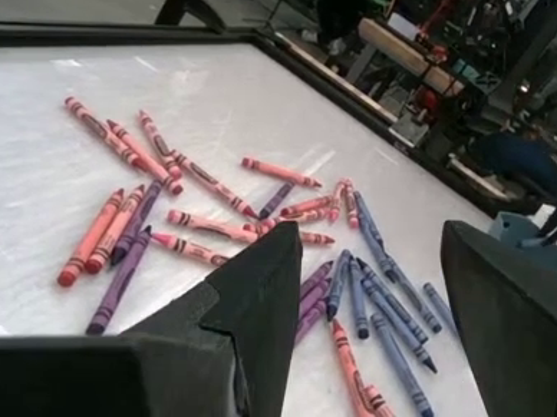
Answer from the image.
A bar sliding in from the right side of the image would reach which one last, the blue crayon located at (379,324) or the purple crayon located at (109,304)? the purple crayon
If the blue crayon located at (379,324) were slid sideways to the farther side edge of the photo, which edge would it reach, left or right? left
